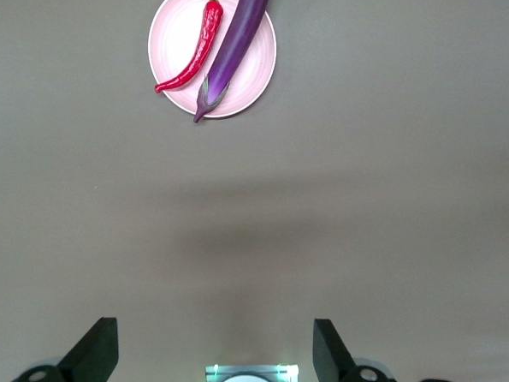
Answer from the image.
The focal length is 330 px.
The gap from the gripper tips to the eggplant at (245, 21) is around forty-three centimetres.
